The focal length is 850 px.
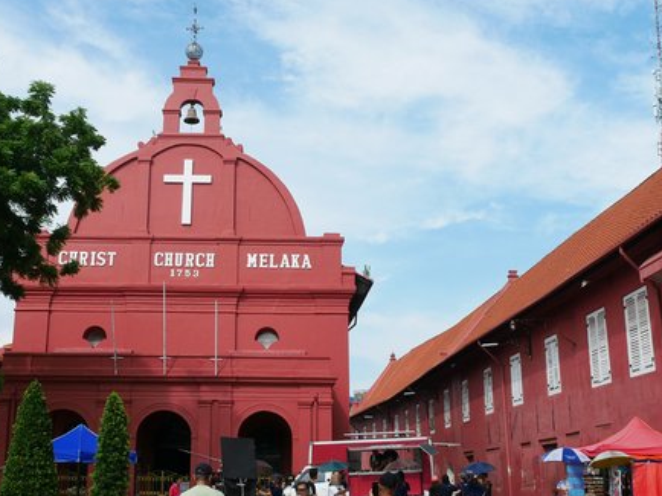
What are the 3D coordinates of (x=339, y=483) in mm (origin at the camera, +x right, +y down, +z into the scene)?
(180, 5171, 18570)

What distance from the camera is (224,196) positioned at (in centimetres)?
2901

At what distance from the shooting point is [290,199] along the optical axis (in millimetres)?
29543

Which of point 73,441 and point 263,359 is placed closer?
point 73,441

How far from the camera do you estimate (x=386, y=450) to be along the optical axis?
21098mm

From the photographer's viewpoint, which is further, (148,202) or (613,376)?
(148,202)

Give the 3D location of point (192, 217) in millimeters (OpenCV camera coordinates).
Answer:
(-4712, -1037, 28756)

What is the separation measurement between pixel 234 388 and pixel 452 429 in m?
10.5

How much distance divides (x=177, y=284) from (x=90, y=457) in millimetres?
9343

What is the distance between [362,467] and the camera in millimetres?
21264

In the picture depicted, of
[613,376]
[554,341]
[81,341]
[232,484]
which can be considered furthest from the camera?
[81,341]

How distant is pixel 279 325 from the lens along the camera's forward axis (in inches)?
1098

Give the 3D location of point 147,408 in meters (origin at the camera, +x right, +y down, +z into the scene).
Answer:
(-5.34, 4.65, 24.31)

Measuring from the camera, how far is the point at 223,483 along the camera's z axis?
46.9 feet

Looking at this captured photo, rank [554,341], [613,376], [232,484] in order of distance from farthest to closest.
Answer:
[554,341] → [613,376] → [232,484]

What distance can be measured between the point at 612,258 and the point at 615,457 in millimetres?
4690

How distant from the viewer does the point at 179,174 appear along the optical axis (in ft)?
95.4

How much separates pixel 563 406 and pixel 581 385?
1232mm

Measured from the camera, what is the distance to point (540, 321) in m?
22.8

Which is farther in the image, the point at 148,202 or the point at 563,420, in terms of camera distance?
the point at 148,202

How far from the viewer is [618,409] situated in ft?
58.9

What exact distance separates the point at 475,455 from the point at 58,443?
48.3ft

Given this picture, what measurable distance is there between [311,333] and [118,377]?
6.68 metres
